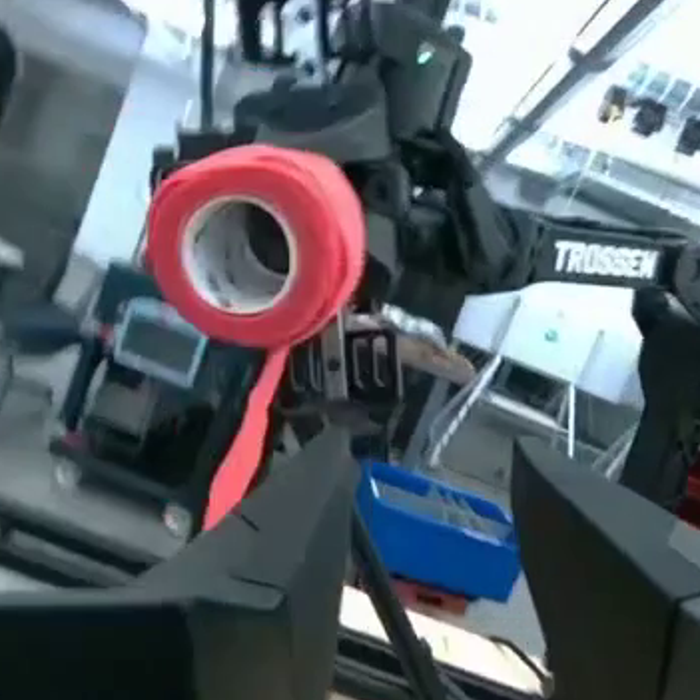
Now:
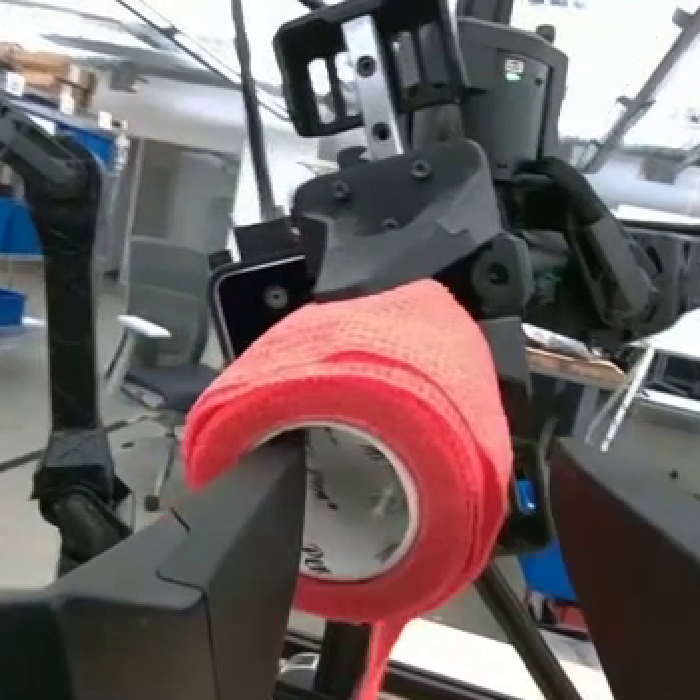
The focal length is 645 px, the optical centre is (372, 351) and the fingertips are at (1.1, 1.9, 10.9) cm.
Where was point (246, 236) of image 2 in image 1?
[186, 140]
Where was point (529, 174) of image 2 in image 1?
[426, 139]
